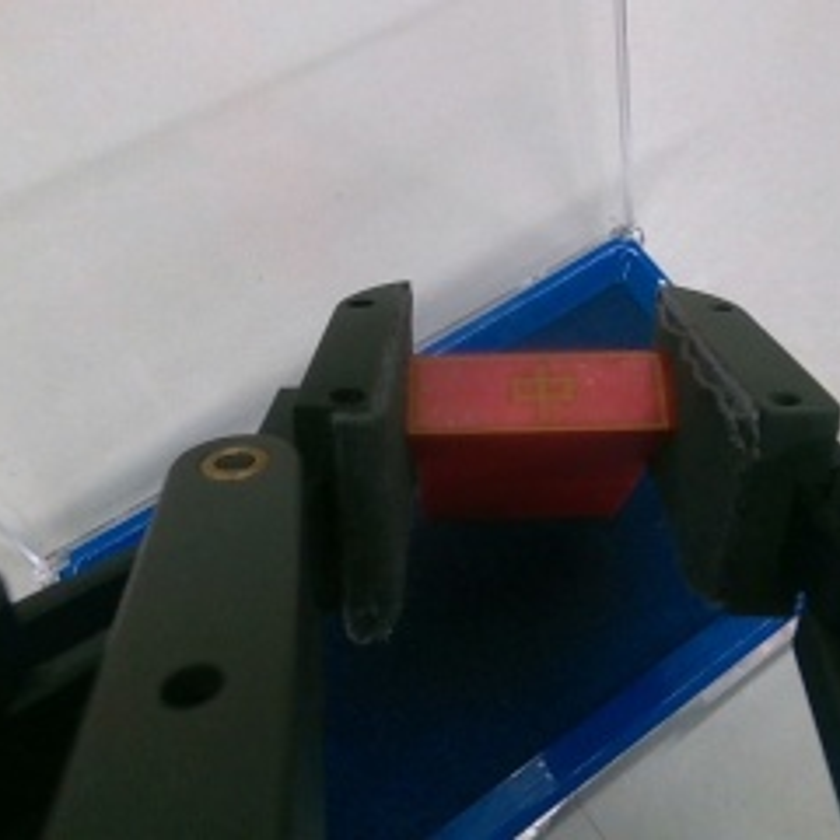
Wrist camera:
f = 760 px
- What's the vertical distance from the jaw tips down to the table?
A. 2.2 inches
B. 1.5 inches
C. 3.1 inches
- A
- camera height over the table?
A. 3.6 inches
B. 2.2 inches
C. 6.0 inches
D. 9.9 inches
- C
